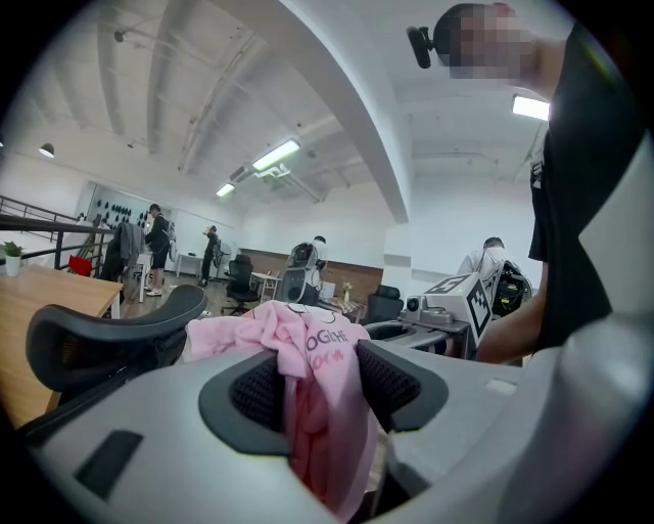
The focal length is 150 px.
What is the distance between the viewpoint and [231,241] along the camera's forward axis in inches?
188.31

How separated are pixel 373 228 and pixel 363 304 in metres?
1.339

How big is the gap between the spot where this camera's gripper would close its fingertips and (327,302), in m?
2.267

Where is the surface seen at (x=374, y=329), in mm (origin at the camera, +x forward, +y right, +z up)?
(172, 58, -78)

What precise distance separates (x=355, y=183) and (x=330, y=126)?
4.418 ft

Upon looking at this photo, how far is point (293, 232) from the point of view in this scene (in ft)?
12.059

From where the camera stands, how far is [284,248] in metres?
3.740

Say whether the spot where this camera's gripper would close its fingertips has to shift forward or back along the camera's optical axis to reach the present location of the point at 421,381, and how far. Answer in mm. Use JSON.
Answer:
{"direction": "back", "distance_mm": 65}

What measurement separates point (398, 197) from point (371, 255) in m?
1.194

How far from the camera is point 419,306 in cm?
17.5

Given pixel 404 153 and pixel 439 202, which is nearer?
pixel 404 153

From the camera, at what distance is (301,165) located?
2800 millimetres

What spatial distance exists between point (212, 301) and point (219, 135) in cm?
355.4

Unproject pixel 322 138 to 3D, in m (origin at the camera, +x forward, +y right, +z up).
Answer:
(2.129, -0.055, 2.047)

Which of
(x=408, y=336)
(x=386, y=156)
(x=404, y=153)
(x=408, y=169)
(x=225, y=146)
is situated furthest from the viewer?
(x=225, y=146)

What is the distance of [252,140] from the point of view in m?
2.449

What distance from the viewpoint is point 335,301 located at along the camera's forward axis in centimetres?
241.0

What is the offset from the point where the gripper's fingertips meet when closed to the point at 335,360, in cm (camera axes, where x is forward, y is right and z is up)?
(-2.7, -0.2, -0.4)

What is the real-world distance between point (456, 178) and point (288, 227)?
3.638 metres

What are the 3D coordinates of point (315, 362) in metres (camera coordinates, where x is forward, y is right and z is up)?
(0.081, -0.006, -0.058)

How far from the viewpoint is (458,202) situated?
5.968 ft

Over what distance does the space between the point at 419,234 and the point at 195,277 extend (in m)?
5.805

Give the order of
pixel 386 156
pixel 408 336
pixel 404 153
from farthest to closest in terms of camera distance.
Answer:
1. pixel 404 153
2. pixel 386 156
3. pixel 408 336

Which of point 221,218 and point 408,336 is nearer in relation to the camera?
point 408,336

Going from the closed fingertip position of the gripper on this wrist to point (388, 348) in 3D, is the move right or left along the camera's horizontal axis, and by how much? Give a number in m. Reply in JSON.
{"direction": "right", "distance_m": 0.029}

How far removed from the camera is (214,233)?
3.848m

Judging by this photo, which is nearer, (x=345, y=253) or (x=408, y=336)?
(x=408, y=336)
